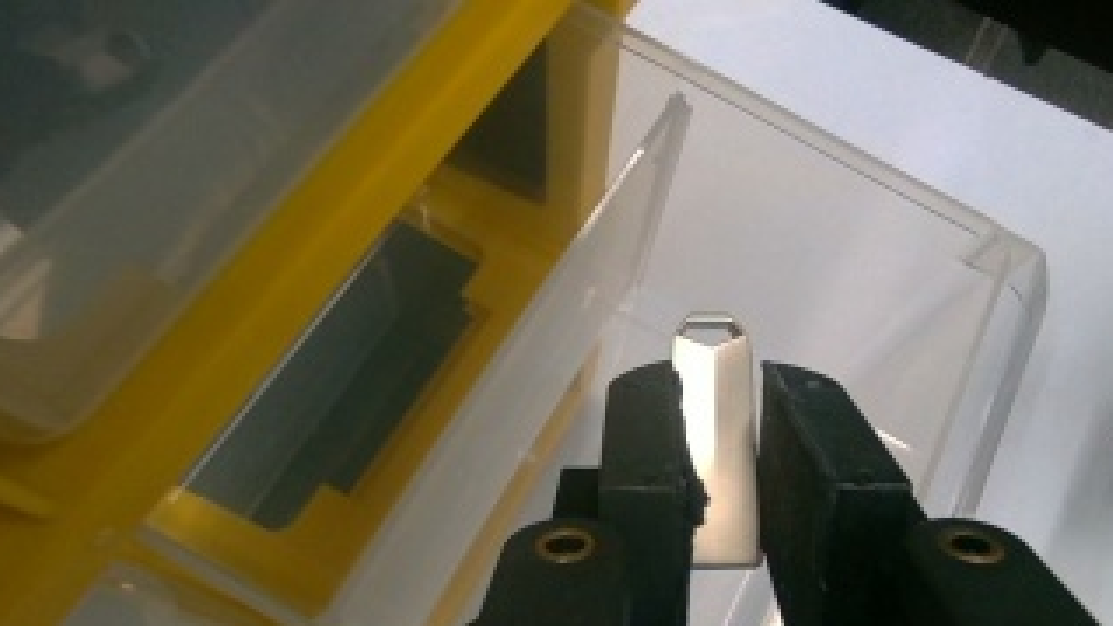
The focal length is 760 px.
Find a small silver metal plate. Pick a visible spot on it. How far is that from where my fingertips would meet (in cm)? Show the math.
Where the fingertips would meet: pixel (708, 433), depth: about 11.2 cm
Small silver metal plate: pixel (722, 372), depth: about 10.1 cm
Ahead = object depth - fingertip depth = 10.1 - 11.2 = -1.1 cm
Right of the fingertips: about 0.1 cm
Down from the fingertips: about -0.8 cm
Total distance = sqrt(ahead^2 + right^2 + down^2) = sqrt((-1.1)^2 + 0.1^2 + (-0.8)^2) = 1.4 cm
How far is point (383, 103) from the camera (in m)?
0.116
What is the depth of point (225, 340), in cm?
9.8
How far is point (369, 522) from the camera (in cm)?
18.8
